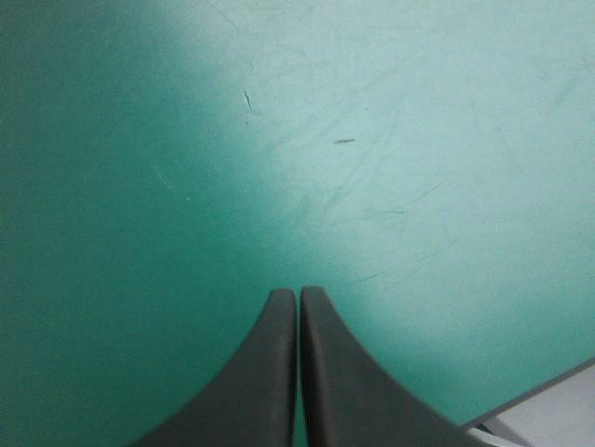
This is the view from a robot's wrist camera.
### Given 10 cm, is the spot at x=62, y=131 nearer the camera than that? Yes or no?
no

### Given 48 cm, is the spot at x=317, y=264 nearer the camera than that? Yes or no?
yes

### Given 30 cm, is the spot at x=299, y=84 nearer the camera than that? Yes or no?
yes

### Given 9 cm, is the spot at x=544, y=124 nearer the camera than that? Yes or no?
no

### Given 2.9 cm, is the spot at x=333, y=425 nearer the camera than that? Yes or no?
no

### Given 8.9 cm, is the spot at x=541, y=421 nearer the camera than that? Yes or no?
no

